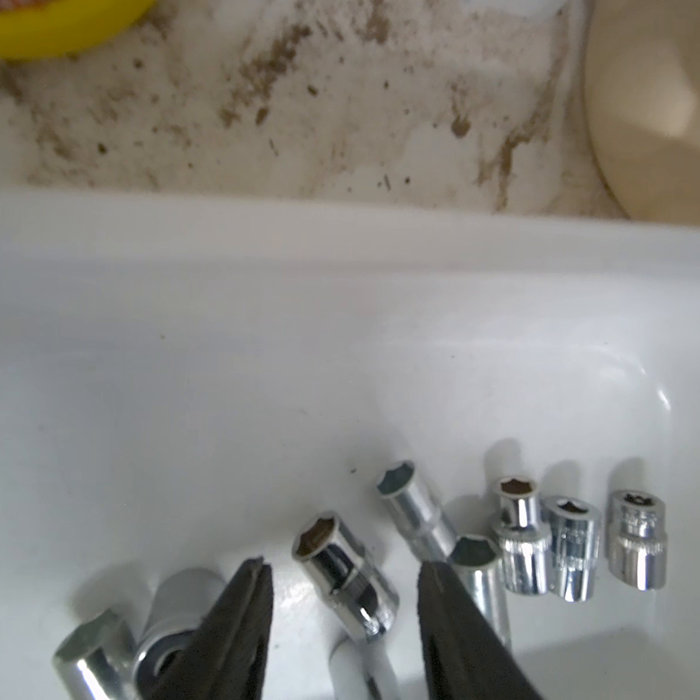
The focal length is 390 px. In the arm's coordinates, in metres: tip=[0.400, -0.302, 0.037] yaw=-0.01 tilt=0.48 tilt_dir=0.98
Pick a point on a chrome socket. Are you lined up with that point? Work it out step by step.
Chrome socket: at (345, 579)
Going straight down, the gripper lands at: (335, 560)
Error right in the picture ≈ 0.003 m
Error up in the picture ≈ -0.005 m
Picture right, in the arm's axes = (cos(yaw), sin(yaw)) = (cos(-0.01), sin(-0.01)) = (1.000, -0.010)
Picture up, in the arm's axes = (-sin(yaw), cos(yaw)) = (0.010, 1.000)
Move = error right * picture right + error up * picture up = 0.003 * (1.000, -0.010) + (-0.005) * (0.010, 1.000) = (0.003, -0.005) m
Goal = tip + move = (0.400, -0.302) + (0.003, -0.005) = (0.403, -0.307) m
Length of the move = sqrt(0.003^2 + (-0.005)^2) = 0.006 m
Lined up (within 0.02 m)? 0.006 < 0.02, so yes
